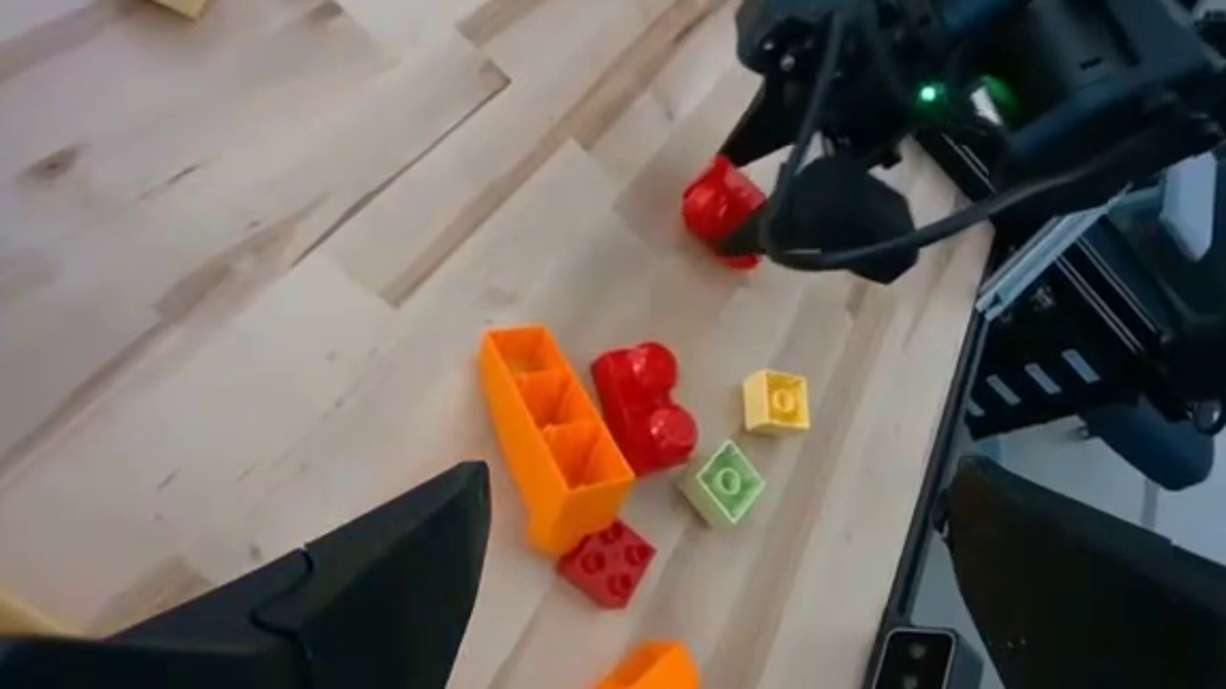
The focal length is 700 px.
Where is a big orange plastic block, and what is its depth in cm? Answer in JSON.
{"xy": [572, 473], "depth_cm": 28.8}
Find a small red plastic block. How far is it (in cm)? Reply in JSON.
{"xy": [606, 563], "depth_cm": 30.6}
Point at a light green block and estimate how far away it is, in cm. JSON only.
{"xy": [724, 488], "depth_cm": 35.0}
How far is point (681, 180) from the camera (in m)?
0.435
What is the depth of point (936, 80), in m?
0.312
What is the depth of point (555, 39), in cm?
41.7
